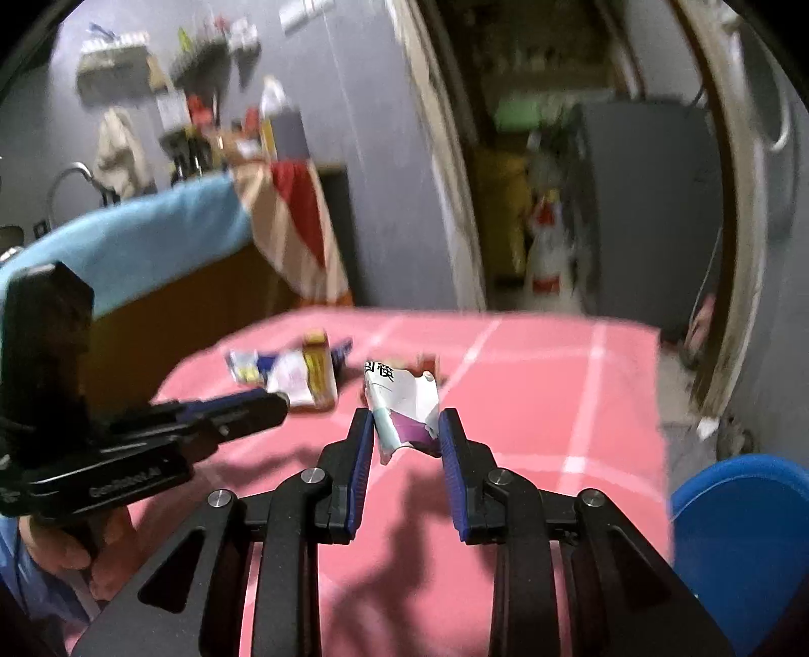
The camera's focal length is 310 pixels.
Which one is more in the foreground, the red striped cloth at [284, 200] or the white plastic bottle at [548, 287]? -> The red striped cloth
